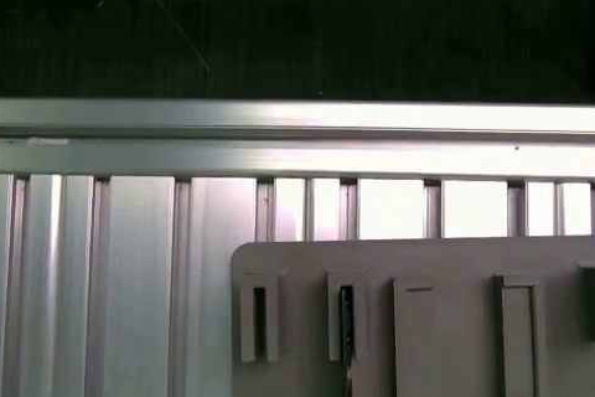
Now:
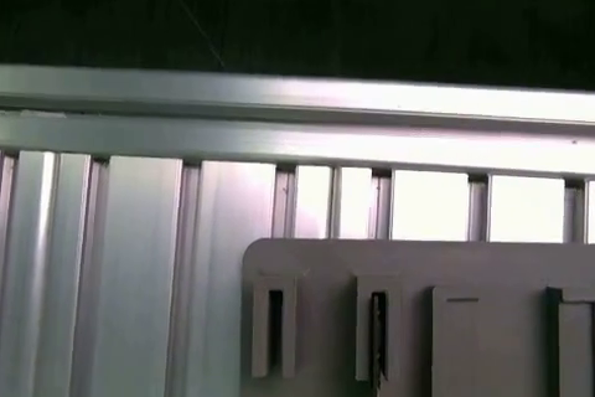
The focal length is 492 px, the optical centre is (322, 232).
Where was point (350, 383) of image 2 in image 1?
[325, 363]
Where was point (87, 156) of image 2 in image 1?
[90, 177]
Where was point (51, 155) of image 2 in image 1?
[58, 177]
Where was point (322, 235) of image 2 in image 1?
[299, 237]
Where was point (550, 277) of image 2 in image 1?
[496, 266]
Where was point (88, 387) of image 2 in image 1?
[100, 378]
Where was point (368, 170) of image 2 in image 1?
[337, 180]
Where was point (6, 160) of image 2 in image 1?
[18, 183]
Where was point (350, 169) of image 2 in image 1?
[321, 179]
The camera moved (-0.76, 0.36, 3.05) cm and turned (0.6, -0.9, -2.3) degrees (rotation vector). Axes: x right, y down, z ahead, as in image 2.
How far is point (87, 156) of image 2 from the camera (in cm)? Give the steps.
Match in image 1: (90, 177)
Lens distortion: small
Without the rotation = (90, 177) rotated by (-0.6, 0.9, 2.3) degrees = (102, 174)
Disparity in y = 174 - 156 = 18 px
Pixels from centre = 174 - 232 = -58 px
Depth = (focal length * move down - pixels from centre * move ahead) / disparity = (492 * 0.36 - (-58) * 3.05) / 18 = (177.12 - (-176.9)) / 18 = 354.02 / 18 = 19.7 cm
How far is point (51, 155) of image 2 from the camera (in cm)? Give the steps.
Match in image 1: (58, 177)
Lens distortion: small
Without the rotation = (58, 177) rotated by (-0.6, 0.9, 2.3) degrees = (70, 172)
Disparity in x = 70 - 51 = 19 px
Pixels from centre = 70 - 322 = -252 px
Depth = (focal length * move right - pixels from centre * move ahead) / disparity = (492 * (-0.76) - (-252) * 3.05) / 19 = (-373.92 - (-768.6)) / 19 = 394.68 / 19 = 20.8 cm
